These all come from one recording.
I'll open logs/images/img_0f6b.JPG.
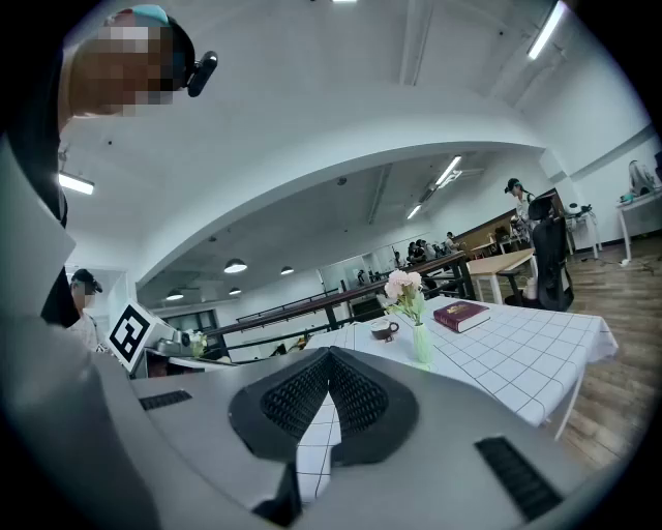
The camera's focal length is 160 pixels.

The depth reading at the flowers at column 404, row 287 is 0.45 m.
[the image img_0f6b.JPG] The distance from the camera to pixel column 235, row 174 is 1.43 m.
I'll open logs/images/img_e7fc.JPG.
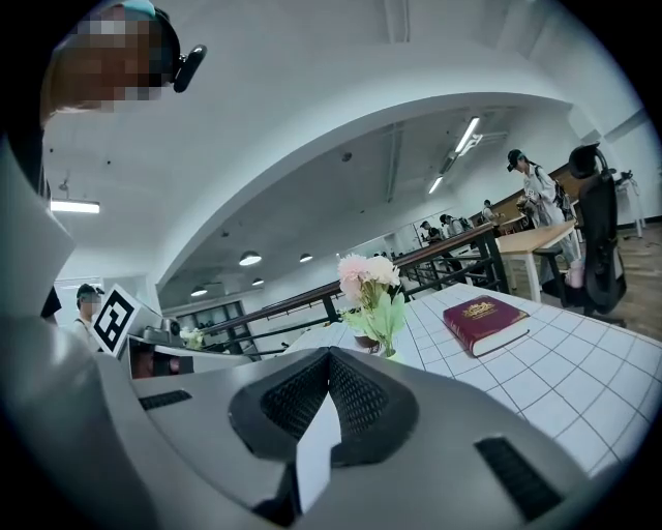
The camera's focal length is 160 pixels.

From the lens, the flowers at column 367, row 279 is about 0.24 m away.
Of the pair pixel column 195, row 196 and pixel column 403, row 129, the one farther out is pixel column 403, row 129.
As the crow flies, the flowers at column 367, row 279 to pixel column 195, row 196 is 2.31 m.
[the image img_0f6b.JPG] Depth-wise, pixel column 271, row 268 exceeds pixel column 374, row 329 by 4.07 m.
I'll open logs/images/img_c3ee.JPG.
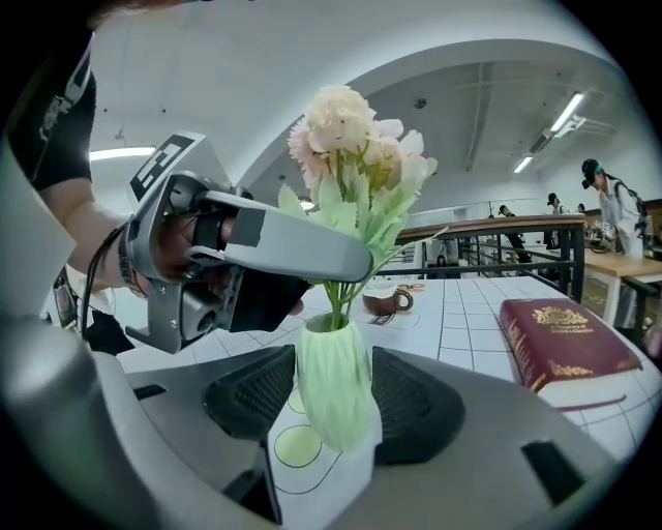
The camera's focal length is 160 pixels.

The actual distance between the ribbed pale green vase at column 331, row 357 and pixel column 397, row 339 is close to 0.22 m.
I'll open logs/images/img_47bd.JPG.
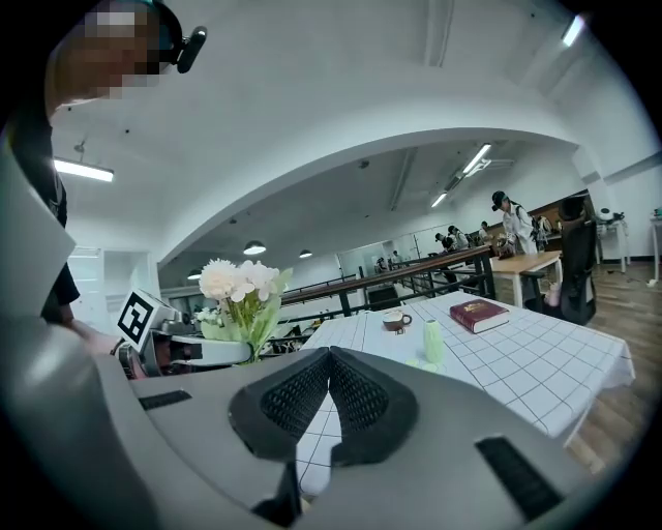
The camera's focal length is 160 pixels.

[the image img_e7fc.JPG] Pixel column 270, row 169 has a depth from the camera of 1.22 m.
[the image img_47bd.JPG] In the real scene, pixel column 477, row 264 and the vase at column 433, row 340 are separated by 1.31 m, point to point.
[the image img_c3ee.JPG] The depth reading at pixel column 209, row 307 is 0.08 m.
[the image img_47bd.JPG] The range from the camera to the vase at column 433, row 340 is 0.36 m.
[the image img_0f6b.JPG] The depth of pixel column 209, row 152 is 1.32 m.
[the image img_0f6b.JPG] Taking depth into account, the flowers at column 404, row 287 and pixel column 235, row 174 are 1.96 m apart.
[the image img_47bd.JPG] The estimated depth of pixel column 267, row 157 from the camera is 1.39 m.
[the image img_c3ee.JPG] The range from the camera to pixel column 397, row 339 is 0.25 m.
